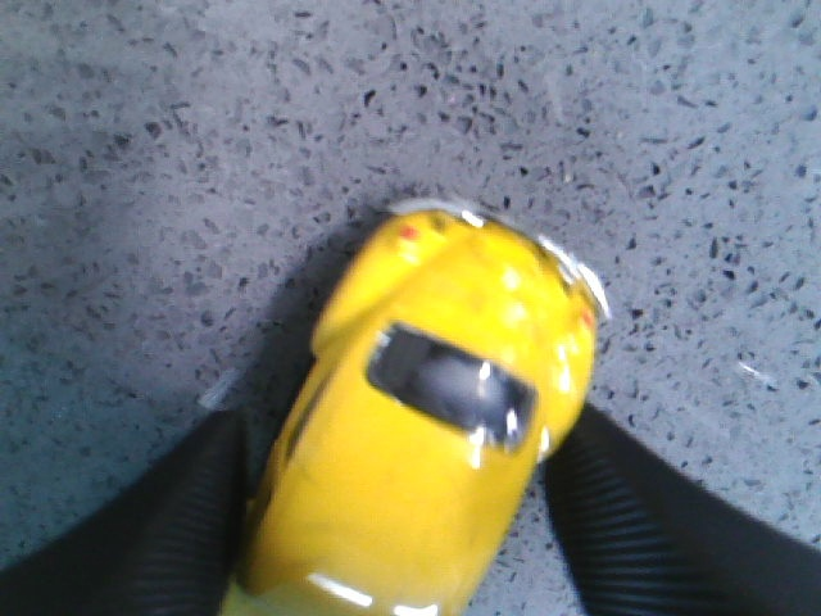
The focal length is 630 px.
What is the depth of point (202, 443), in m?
0.099
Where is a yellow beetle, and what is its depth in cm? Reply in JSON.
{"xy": [454, 339], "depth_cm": 9.6}
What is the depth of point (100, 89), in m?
0.118
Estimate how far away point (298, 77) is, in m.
0.113
